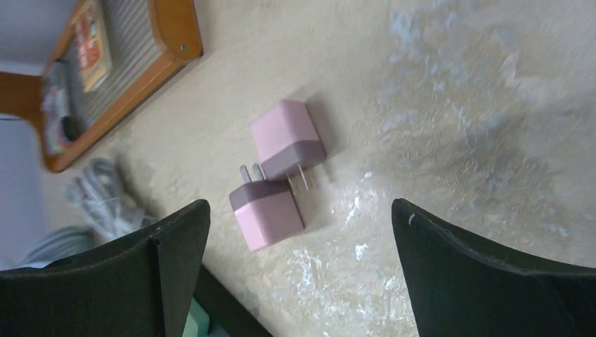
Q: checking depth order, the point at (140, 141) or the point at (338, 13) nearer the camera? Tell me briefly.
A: The nearer one is the point at (338, 13).
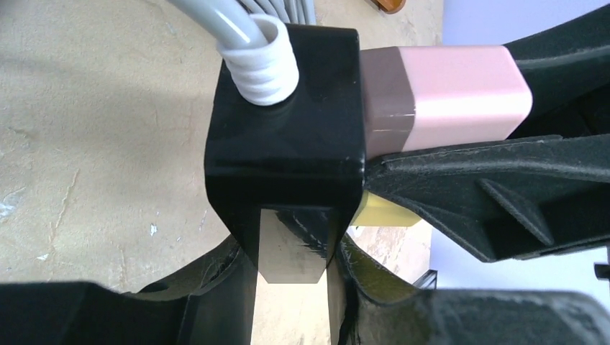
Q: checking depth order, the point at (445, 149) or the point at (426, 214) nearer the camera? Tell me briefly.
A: The nearer one is the point at (445, 149).
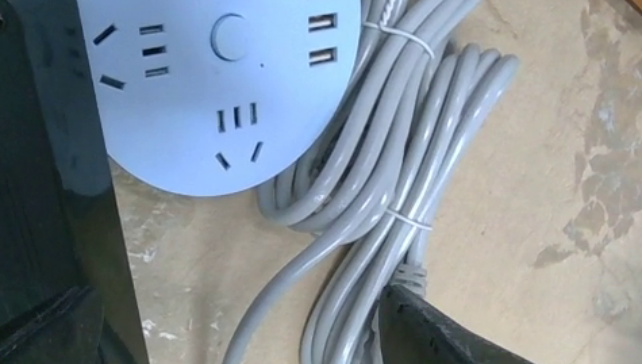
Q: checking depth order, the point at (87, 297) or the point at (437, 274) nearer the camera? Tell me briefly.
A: The nearer one is the point at (87, 297).
